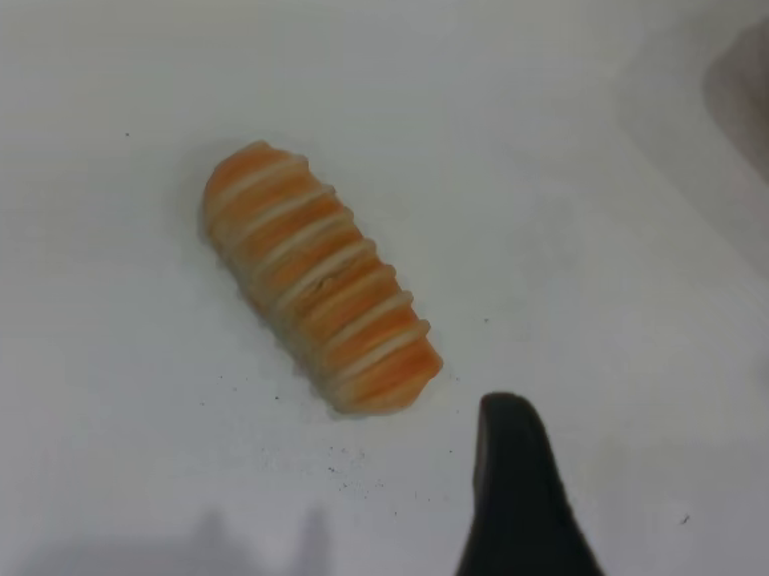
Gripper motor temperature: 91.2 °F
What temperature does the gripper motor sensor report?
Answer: 91.2 °F
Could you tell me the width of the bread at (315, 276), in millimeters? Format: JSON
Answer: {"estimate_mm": 53}
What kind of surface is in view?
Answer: It is a plain whitish-grey surface with small dark specks on it.
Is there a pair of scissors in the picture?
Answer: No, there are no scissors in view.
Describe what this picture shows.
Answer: A ridged, golden-brown piece that looks like bread or pastry lies on a pale surface scattered with small dark specks, with a dark gripper finger at the bottom edge.
